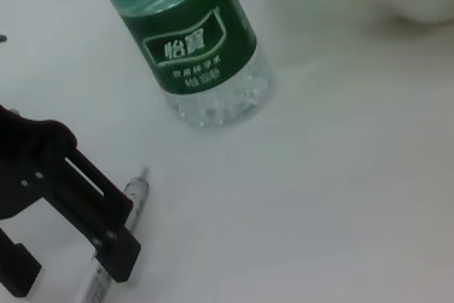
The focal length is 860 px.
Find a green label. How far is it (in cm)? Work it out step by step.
Position in the image: (178, 14)
Opposite edges: (148, 62), (242, 14)
Size in pixels = sqrt((242 - 148)^2 + (62 - 14)^2) = 106 px
Physical size: about 5.4 cm
Depth = focal length * physical size / size in pixels = 860 * 5.4 / 106 = 43.8 cm
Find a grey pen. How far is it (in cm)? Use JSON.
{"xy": [90, 299], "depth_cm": 39.2}
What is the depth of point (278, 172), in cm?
41.6
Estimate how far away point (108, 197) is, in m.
0.38
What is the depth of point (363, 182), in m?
0.39
